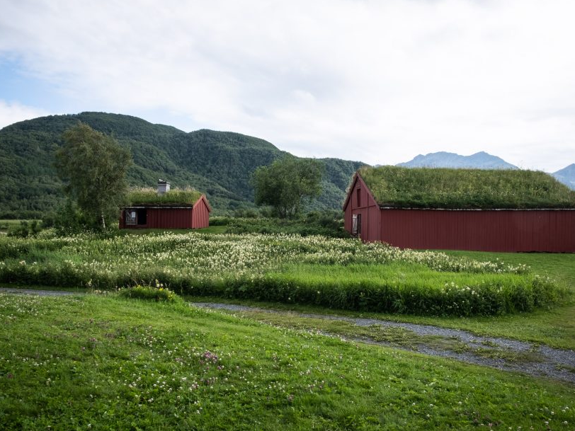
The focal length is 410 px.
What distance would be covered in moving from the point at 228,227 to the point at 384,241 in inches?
752

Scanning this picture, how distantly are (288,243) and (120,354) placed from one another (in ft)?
69.8

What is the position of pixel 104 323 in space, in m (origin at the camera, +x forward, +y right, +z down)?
(9.75, -4.30, 2.53)

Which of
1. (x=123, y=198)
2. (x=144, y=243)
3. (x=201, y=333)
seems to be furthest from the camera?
(x=123, y=198)

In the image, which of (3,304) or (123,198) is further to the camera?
(123,198)

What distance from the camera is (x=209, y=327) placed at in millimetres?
10603

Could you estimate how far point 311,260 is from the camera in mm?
22834

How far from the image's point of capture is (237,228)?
4344 cm

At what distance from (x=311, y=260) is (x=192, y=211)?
29.2m

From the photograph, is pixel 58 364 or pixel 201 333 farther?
pixel 201 333

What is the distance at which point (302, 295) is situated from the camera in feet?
54.2

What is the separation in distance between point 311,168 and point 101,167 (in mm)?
34682

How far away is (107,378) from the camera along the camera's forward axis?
6562 millimetres

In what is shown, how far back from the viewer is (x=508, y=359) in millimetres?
9691

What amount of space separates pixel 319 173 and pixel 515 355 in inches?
2333

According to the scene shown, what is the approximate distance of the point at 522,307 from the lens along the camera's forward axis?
600 inches

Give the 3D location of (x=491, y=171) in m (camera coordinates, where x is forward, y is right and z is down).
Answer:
(37.48, 18.50, -3.98)

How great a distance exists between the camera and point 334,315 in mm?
14526

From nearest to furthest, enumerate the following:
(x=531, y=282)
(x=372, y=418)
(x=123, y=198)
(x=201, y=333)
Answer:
(x=372, y=418), (x=201, y=333), (x=531, y=282), (x=123, y=198)

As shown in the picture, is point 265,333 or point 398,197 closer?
point 265,333

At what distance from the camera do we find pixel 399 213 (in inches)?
1269

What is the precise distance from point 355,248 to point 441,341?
1502cm

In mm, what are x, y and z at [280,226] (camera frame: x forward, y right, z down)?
(44067, -707, 1212)
